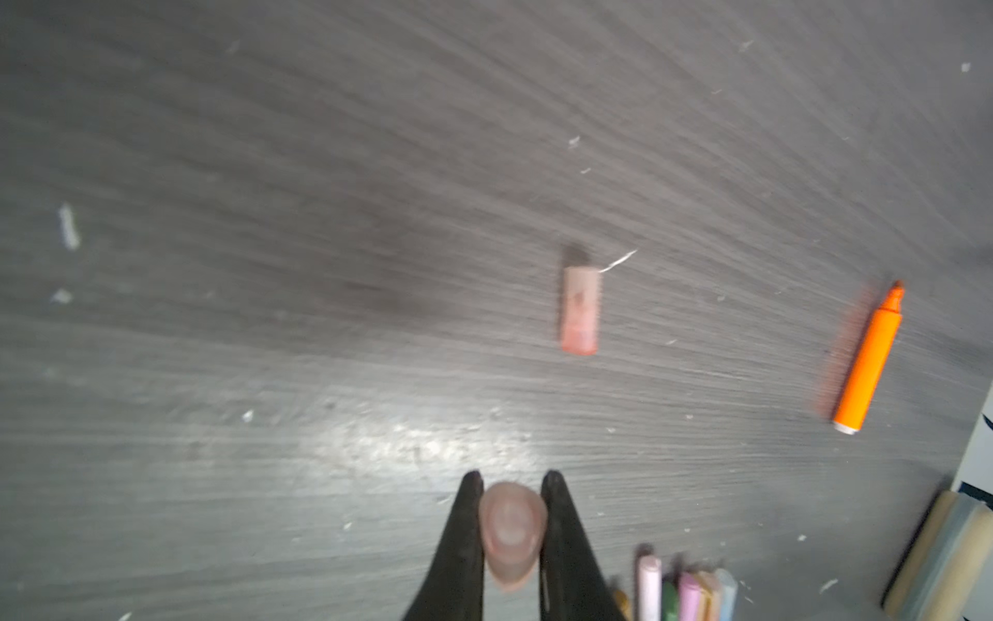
Measure the orange pen @ (867,369) to the translucent pinkish pen cap @ (512,507), straight line. [centimeters] Roughly is fine. Digits only. 35
distance from camera to the orange pen @ (867,369) (centimeters)? Roughly is fine. Digits only. 28
